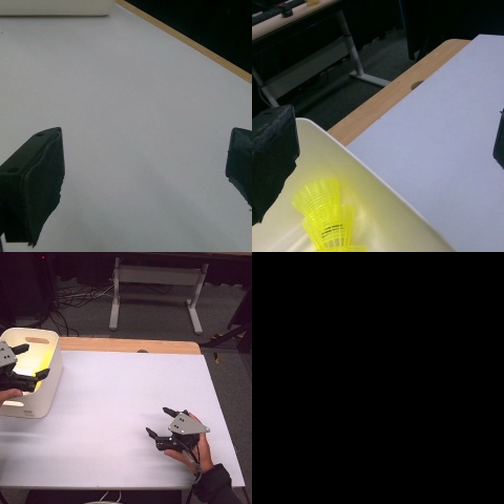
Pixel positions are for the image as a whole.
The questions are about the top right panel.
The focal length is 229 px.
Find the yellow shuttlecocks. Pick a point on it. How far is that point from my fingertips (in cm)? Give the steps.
Where the fingertips would meet: pixel (400, 130), depth: about 11.2 cm
Yellow shuttlecocks: pixel (329, 220), depth: about 26.9 cm
Forward = object depth - fingertip depth = 26.9 - 11.2 = 15.7 cm
Right of the fingertips: about -7.0 cm
Down from the fingertips: about 11.0 cm
Straight-line distance = sqrt(forward^2 + right^2 + down^2) = sqrt(15.7^2 + (-7.0)^2 + 11.0^2) = 20.4 cm
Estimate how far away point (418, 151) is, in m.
0.372
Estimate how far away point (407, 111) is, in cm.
45.6
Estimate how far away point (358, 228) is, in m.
0.291
